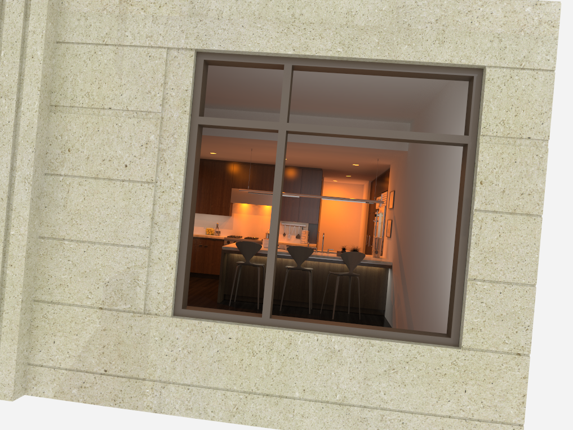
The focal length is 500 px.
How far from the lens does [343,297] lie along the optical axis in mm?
8180

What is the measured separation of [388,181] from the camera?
9495 millimetres

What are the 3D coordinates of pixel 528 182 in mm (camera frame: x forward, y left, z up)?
(3828, -1857, 246)

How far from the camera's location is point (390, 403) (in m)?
3.90

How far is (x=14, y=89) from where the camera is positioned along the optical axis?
161 inches

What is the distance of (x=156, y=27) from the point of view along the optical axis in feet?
13.5

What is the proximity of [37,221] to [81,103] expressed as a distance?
1055mm

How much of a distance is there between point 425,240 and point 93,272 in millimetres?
3432

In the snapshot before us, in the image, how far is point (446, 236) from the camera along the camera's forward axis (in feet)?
15.2

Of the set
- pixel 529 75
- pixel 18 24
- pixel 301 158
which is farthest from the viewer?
pixel 301 158

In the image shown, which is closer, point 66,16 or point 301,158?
point 66,16

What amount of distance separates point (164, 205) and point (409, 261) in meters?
3.51

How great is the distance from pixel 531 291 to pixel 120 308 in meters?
3.26

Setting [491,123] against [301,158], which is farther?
[301,158]

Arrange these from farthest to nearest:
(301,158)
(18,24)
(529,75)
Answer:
(301,158) > (18,24) > (529,75)

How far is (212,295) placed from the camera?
8732 millimetres

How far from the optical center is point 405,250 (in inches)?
264

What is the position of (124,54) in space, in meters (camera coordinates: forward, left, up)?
(4.14, 1.34, 1.33)

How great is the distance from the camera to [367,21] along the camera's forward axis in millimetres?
3940

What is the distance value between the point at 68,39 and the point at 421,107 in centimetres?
409

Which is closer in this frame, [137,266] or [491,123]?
[491,123]

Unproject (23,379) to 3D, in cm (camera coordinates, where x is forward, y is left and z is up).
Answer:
(418, 220, -138)

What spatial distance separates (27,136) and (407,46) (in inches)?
123
